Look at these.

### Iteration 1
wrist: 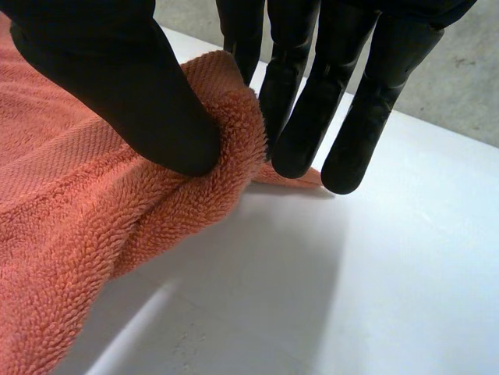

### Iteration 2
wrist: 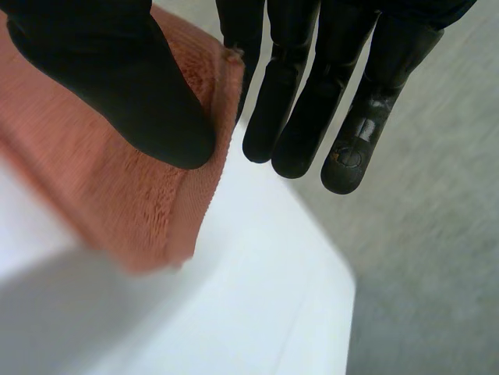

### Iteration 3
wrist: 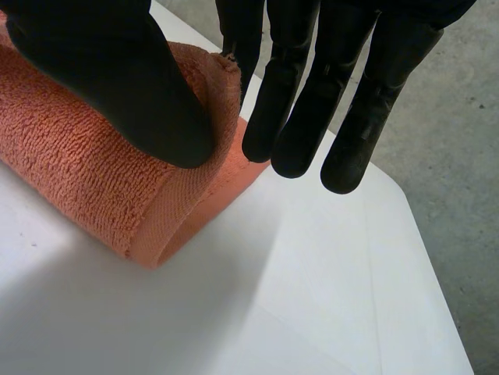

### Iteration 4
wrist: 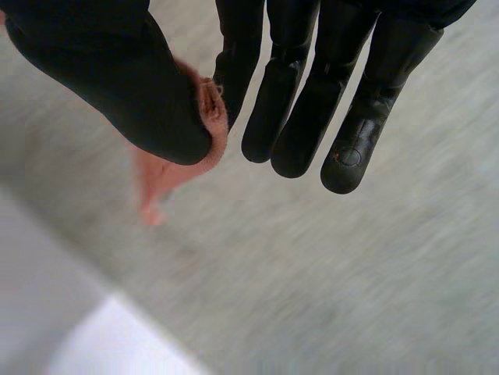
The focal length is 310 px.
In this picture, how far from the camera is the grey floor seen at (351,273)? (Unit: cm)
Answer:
63.3
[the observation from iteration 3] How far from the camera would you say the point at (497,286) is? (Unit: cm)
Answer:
70.9
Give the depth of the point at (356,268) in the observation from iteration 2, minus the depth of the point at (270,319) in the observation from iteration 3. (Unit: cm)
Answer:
54.2
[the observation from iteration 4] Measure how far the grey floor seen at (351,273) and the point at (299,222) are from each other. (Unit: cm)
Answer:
15.4
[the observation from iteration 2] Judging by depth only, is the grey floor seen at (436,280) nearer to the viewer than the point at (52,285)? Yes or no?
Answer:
no
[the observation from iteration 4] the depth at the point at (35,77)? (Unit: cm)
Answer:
58.6
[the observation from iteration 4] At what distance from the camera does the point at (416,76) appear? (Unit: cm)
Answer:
60.0
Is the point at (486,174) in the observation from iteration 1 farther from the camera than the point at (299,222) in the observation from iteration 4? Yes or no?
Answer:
no
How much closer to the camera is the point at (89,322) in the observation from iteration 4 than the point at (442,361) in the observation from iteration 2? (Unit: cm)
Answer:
21.1
